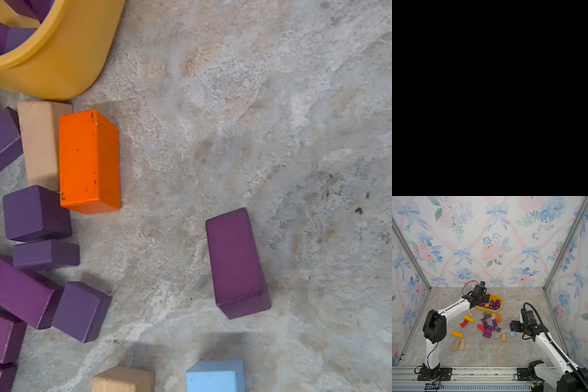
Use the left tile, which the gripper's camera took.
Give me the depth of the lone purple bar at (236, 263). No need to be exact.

21cm or so.

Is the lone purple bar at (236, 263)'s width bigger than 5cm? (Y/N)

N

